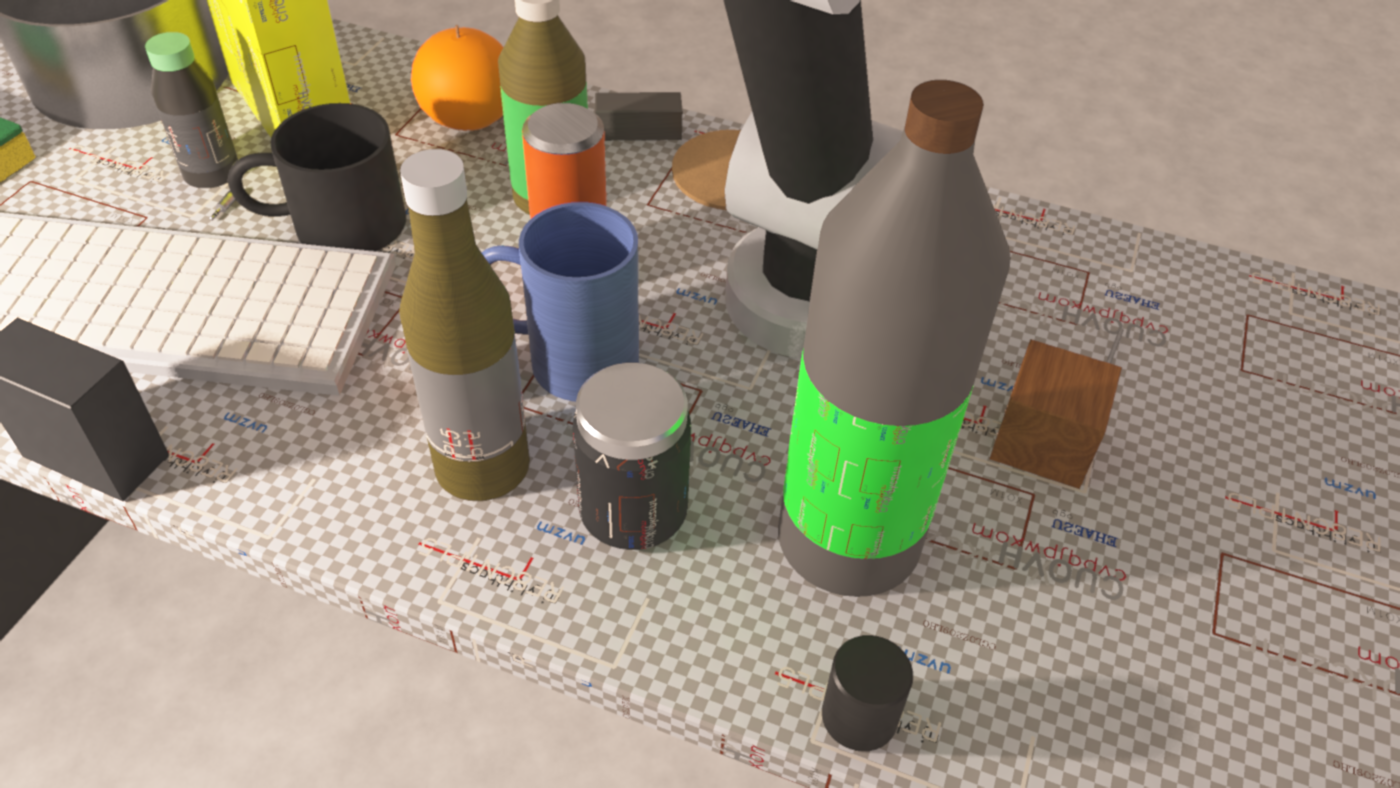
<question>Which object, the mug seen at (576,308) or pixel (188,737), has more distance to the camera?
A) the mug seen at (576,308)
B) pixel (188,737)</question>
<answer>B) pixel (188,737)</answer>
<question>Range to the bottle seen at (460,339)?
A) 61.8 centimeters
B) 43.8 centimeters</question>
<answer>A) 61.8 centimeters</answer>
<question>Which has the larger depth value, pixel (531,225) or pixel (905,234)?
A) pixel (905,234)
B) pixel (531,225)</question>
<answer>B) pixel (531,225)</answer>
